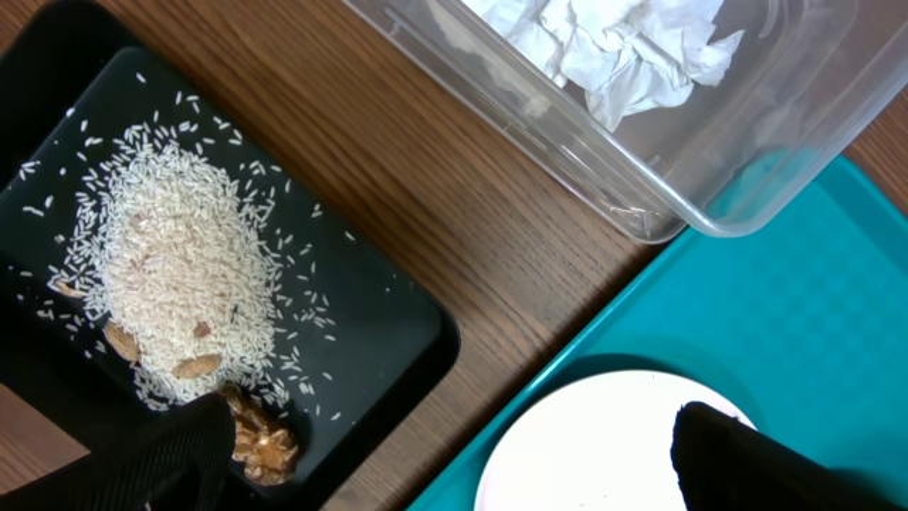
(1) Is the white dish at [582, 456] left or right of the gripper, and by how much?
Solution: 0.081 meters right.
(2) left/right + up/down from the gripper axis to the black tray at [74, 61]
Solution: 0.209 meters left, 0.058 meters up.
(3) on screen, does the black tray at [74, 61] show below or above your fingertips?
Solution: Above.
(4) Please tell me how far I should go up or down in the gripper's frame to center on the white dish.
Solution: 0.170 meters down.
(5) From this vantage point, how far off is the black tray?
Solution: 0.251 meters.
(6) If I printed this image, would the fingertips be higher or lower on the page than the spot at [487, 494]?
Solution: Higher.
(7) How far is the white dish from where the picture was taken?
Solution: 0.292 meters.
